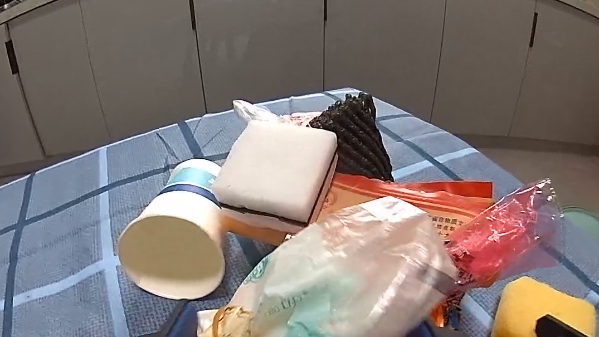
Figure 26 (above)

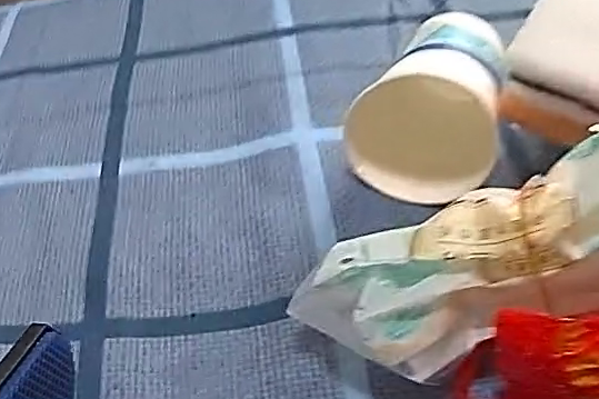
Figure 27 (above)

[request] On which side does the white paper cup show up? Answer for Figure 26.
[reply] left
